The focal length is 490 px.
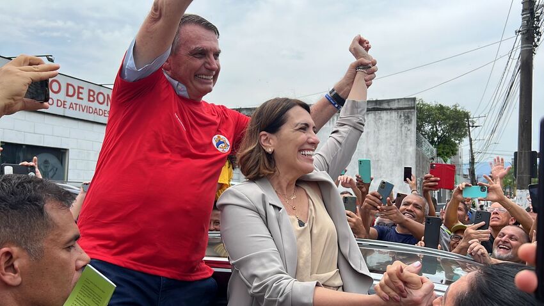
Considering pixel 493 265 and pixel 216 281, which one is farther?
pixel 216 281

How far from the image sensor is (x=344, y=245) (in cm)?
242

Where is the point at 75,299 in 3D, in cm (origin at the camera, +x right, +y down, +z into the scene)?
(-70, 52, 176)

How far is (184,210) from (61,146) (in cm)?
1226

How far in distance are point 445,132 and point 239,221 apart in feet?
138

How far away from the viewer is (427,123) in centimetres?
4141

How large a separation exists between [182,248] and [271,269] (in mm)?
491

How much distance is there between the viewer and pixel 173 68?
249cm

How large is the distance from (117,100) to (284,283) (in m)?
1.16

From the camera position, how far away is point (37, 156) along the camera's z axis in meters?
12.6

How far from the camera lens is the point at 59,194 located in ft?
5.88

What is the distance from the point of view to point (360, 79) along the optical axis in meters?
2.99

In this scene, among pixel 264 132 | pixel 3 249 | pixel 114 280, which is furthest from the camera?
pixel 264 132

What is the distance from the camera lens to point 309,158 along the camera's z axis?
253cm

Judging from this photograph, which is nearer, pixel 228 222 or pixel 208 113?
pixel 228 222

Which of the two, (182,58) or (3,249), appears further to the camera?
(182,58)

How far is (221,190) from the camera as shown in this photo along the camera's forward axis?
402cm

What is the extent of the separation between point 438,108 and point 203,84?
137 feet

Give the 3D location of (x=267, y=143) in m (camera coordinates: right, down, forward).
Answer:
(-0.03, -0.05, 2.60)

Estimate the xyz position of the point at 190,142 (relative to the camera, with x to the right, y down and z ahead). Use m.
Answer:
(-0.40, -0.05, 2.40)

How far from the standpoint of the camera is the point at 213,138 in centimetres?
256

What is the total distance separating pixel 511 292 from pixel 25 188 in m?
1.59

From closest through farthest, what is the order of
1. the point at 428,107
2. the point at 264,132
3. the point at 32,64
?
1. the point at 32,64
2. the point at 264,132
3. the point at 428,107
